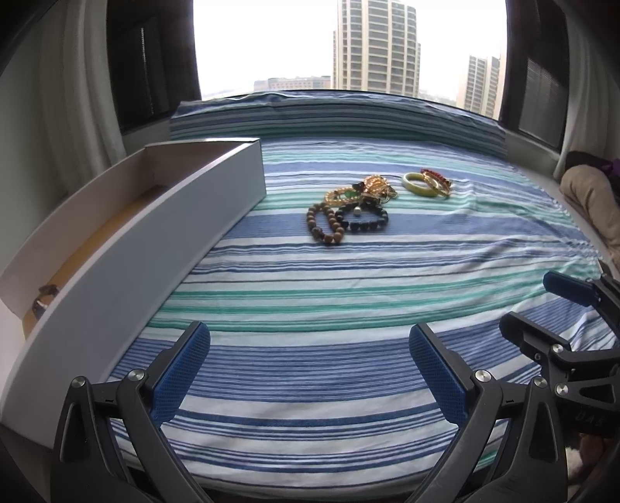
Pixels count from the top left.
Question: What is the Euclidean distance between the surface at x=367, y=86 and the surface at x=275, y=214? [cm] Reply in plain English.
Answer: As the crow flies, the surface at x=367, y=86 to the surface at x=275, y=214 is 69.1 cm.

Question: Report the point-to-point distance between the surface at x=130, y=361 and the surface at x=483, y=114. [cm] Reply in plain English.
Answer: In the real scene, the surface at x=130, y=361 and the surface at x=483, y=114 are separated by 127.2 cm, point to point.

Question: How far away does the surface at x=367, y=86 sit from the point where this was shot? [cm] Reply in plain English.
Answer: Relative to the camera, the surface at x=367, y=86 sits at a depth of 67.7 cm.

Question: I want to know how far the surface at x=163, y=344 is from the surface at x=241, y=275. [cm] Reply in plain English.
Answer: Going straight from the surface at x=163, y=344 to the surface at x=241, y=275 covers 11.4 cm.

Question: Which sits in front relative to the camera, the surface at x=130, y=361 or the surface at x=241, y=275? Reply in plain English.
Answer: Checking the surface at x=130, y=361 against the surface at x=241, y=275, the one with less depth is the surface at x=130, y=361.

